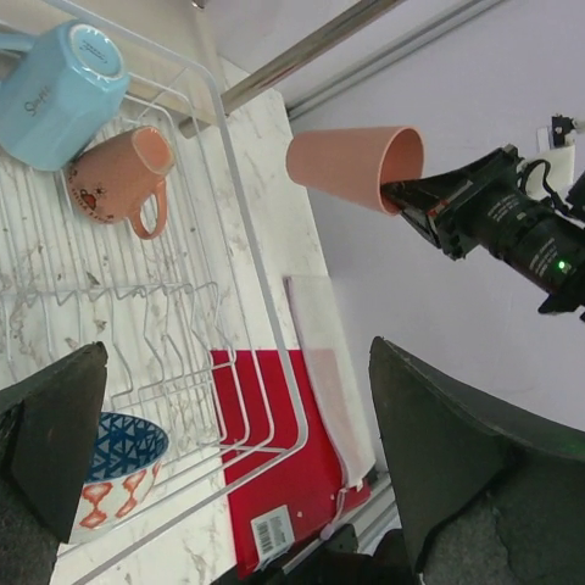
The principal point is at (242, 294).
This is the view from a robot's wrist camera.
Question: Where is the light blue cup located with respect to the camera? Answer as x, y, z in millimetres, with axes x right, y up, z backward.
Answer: [-129, 151, -347]

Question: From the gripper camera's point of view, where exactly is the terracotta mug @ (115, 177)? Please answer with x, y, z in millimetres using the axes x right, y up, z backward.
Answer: [-108, 99, -405]

